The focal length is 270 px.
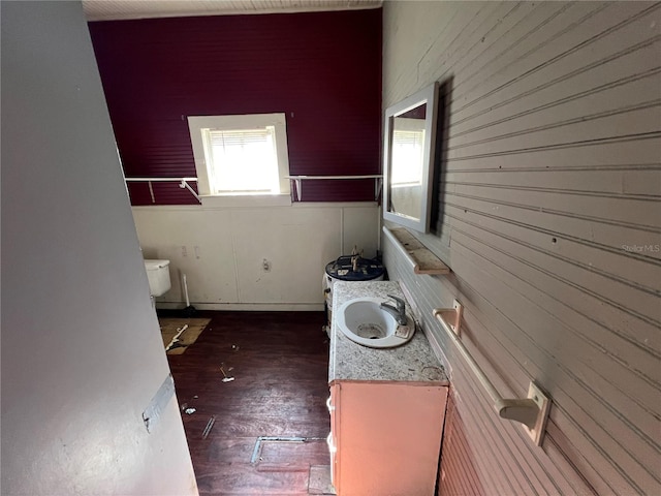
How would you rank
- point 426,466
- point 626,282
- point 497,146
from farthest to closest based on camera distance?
point 426,466 > point 497,146 > point 626,282

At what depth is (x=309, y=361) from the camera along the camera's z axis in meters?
2.43

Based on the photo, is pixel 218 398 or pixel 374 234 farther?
pixel 374 234

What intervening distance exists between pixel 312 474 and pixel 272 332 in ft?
4.85

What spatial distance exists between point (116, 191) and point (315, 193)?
2228mm

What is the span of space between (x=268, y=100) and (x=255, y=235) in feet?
4.48

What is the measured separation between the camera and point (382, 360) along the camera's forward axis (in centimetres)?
127

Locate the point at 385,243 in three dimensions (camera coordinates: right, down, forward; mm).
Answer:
(534, -45, 2613)

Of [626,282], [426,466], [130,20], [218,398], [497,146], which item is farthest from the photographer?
[130,20]

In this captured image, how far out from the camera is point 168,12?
2.40 metres

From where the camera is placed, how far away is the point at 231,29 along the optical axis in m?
2.45

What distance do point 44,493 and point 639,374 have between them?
1.07 metres

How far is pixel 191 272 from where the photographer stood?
3.21m

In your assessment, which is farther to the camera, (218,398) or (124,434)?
(218,398)

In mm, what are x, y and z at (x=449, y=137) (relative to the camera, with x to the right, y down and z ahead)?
(461, -425, 1043)

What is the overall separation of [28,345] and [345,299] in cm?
150

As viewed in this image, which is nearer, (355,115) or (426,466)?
(426,466)

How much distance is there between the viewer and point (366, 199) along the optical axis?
2896 mm

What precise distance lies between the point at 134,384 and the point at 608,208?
1.19 metres

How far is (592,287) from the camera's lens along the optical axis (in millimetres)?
471

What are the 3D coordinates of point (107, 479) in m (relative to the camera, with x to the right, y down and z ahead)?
(-0.57, 0.60, 0.70)

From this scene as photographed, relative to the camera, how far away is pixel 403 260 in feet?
6.07

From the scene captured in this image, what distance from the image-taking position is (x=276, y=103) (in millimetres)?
2631
